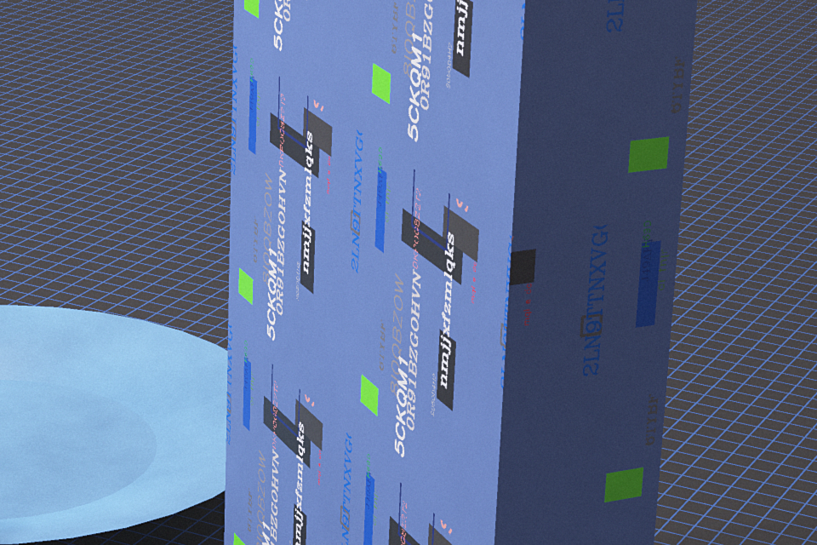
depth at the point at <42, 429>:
109.6 centimeters
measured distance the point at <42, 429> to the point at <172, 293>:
17.5 centimeters
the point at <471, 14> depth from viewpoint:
73.7 centimeters
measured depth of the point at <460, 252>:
76.1 centimeters
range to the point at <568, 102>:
72.5 centimeters
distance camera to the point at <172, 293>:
125.7 centimeters
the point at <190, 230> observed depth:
134.0 centimeters
